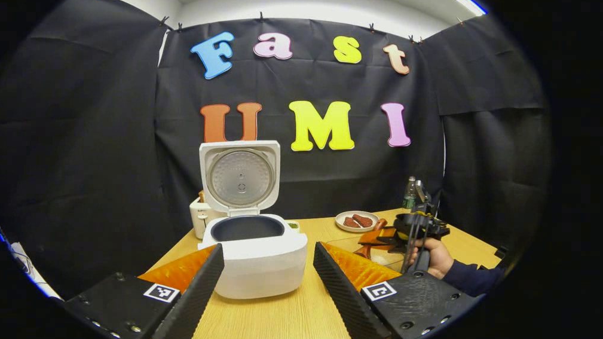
**Give me the depth of the white rice cooker seen at <259, 259>.**
around 30.2 centimetres

**Give me the depth of the white holder seen at <198, 217>.**
around 58.1 centimetres

**Give me the depth of point <169, 220>.**
around 81.1 centimetres

**Give me the depth of point <134, 152>.**
around 62.0 centimetres

**Give me the depth of point <374, 185>.**
around 104.4 centimetres

**Give me the depth of point <312, 248>.**
around 61.8 centimetres

**I want to know how far the white holder seen at <198, 217> is from the white rice cooker seen at <259, 259>.**
around 40.1 centimetres

**How far off is point <164, 137> from whoever took this picture?**
around 77.2 centimetres

